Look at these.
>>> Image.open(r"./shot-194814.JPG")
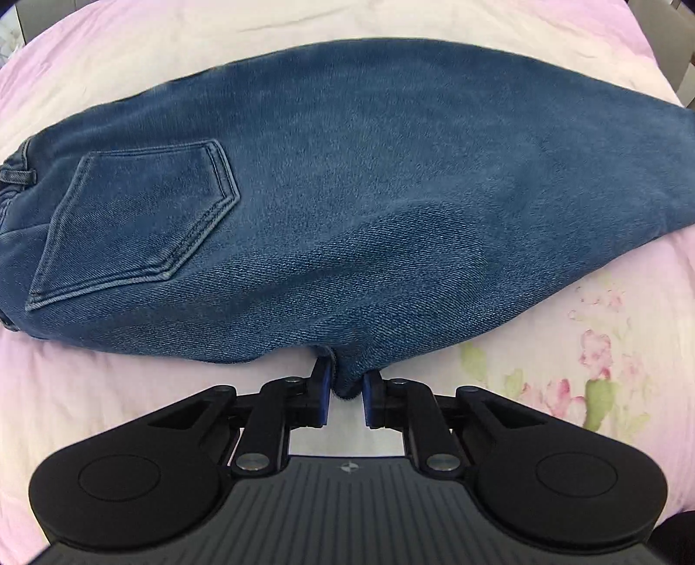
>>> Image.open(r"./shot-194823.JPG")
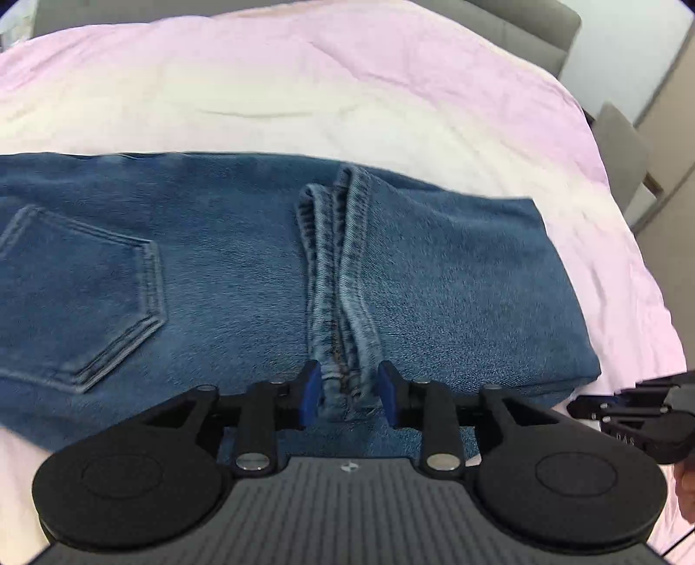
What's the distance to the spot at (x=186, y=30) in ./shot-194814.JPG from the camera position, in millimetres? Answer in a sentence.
The distance from the camera to the spot at (x=186, y=30) in ./shot-194814.JPG is 259 mm.

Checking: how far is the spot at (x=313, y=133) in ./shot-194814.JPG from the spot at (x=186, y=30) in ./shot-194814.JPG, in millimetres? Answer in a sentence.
Measured in 3D, the distance from the spot at (x=313, y=133) in ./shot-194814.JPG to the spot at (x=186, y=30) in ./shot-194814.JPG is 282 mm.

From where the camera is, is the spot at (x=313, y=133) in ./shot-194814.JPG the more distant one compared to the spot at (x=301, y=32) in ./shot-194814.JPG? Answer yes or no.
no

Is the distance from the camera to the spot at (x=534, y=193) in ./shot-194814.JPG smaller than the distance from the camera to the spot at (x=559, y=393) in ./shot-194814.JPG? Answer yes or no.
no

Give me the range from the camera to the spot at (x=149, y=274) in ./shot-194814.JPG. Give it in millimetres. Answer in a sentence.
From where the picture was taken, the spot at (x=149, y=274) in ./shot-194814.JPG is about 148 mm away.

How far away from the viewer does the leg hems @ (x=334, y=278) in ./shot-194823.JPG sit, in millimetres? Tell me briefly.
The depth of the leg hems @ (x=334, y=278) in ./shot-194823.JPG is 182 mm.

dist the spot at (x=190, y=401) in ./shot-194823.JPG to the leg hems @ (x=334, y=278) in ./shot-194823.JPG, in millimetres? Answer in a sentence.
Between the spot at (x=190, y=401) in ./shot-194823.JPG and the leg hems @ (x=334, y=278) in ./shot-194823.JPG, the distance is 111 mm.

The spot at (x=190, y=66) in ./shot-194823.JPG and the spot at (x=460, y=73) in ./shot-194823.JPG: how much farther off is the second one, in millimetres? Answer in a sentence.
The range offset of the spot at (x=460, y=73) in ./shot-194823.JPG beyond the spot at (x=190, y=66) in ./shot-194823.JPG is 298 mm.

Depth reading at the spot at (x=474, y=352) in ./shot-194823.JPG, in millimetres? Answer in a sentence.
The image puts the spot at (x=474, y=352) in ./shot-194823.JPG at a depth of 185 mm.

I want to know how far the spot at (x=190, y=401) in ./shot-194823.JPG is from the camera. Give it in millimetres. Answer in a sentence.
From the look of it, the spot at (x=190, y=401) in ./shot-194823.JPG is 87 mm from the camera.

